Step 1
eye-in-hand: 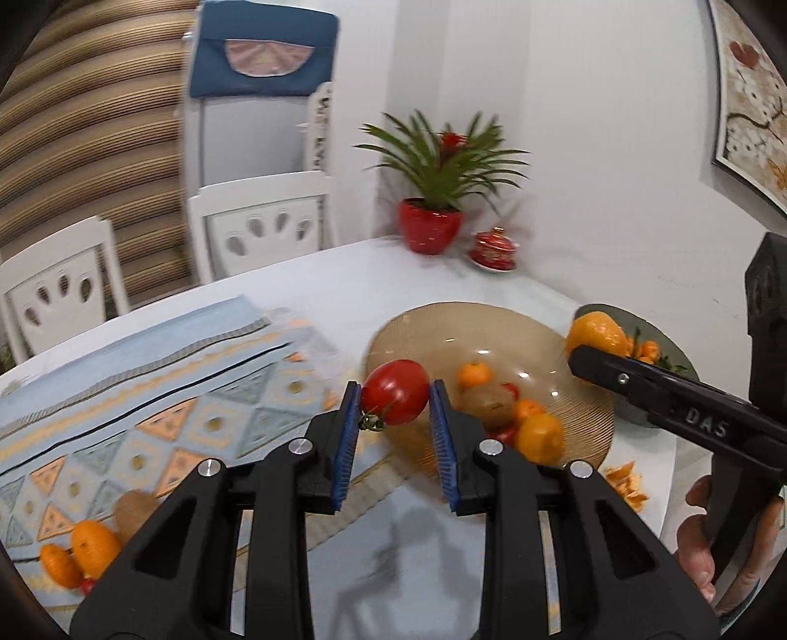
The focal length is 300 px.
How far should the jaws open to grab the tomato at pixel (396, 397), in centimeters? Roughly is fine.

3

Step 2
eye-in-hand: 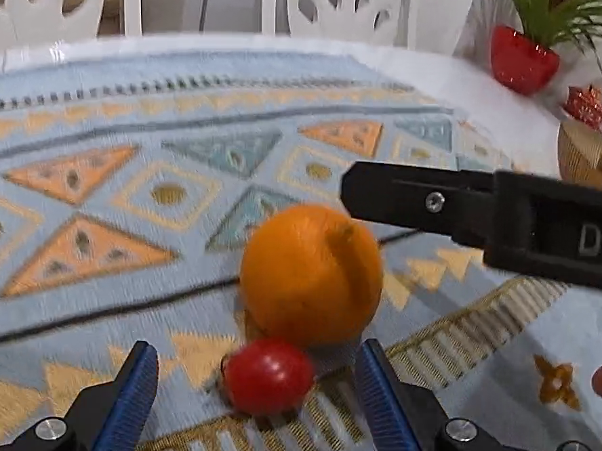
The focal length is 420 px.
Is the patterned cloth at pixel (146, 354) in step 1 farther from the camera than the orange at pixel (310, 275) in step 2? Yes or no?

Yes.

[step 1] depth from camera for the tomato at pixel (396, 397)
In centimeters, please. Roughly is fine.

10

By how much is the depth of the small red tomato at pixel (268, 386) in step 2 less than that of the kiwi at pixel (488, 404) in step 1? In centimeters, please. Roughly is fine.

14

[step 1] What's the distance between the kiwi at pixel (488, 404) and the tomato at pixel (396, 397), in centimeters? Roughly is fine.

20

